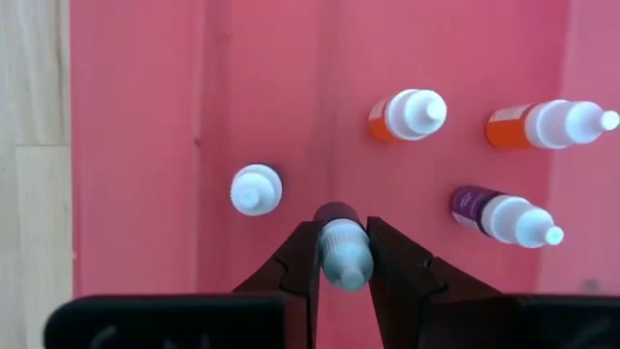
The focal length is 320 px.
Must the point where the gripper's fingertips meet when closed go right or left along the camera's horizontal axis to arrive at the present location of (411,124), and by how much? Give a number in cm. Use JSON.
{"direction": "right", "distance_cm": 2.3}

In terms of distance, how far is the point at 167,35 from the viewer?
13.7cm

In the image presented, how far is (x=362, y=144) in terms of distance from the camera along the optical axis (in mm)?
145

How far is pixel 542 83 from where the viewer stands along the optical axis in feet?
0.486

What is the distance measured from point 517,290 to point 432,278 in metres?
0.125

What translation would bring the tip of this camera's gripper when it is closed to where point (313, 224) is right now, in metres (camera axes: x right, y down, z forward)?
(-0.009, -0.003, -0.012)

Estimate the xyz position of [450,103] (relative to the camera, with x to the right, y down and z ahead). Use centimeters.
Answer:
(6.6, -3.4, 14.7)

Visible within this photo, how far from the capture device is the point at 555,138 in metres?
0.113

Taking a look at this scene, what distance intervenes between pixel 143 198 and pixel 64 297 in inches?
2.31

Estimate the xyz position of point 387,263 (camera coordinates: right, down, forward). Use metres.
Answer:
(0.019, 0.022, 0.078)

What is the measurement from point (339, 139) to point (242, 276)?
0.078 metres

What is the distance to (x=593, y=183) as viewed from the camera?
0.153 meters

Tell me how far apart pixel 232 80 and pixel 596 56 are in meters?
0.172

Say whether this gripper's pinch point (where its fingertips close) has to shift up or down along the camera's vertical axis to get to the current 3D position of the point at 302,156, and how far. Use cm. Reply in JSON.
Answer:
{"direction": "up", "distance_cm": 2.7}

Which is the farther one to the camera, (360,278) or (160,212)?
(160,212)

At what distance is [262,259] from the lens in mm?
146

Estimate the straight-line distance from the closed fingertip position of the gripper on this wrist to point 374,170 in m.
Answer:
0.047

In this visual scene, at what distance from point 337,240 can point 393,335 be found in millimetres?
28

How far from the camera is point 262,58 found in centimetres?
14.0

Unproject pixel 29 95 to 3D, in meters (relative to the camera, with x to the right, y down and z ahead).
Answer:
(-0.122, -0.035, 0.136)

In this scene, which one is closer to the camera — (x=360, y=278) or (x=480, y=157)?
(x=360, y=278)

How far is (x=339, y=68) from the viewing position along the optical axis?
0.143 meters

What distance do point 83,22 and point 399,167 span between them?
6.06 inches

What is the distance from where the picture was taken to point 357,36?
5.59 inches
